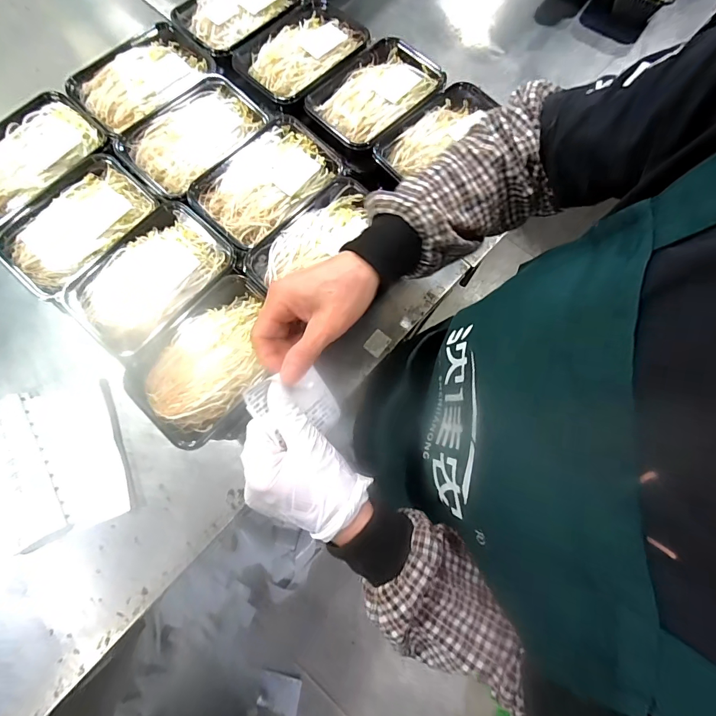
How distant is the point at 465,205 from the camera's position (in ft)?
1.100

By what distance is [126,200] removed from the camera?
0.487m

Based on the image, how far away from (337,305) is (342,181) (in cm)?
27.3

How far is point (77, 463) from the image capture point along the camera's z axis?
1.915ft

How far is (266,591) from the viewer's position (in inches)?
53.09

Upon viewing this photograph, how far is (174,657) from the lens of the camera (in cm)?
124.9

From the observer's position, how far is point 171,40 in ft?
1.765

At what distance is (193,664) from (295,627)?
31.4 cm

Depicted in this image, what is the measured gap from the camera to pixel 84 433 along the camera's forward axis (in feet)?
1.953

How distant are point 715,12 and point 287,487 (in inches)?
55.05

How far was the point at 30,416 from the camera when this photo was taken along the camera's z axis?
59.1 centimetres

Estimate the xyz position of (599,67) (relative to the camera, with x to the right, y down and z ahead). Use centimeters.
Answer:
(50.8, -61.7, 82.3)

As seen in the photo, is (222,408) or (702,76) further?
(222,408)

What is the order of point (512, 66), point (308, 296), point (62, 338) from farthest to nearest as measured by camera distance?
point (512, 66) → point (62, 338) → point (308, 296)

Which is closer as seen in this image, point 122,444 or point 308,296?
point 308,296

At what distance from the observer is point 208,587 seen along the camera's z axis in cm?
129.7

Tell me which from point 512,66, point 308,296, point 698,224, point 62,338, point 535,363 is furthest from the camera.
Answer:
point 512,66

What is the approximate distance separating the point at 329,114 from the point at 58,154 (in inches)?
14.36

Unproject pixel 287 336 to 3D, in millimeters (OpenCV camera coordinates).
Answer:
(-60, -20, 330)

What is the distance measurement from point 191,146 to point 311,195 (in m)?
0.174

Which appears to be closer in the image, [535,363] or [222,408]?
[535,363]

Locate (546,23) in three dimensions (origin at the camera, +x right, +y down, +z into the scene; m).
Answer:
(0.410, -0.735, 0.843)

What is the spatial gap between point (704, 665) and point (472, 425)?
14.7 centimetres
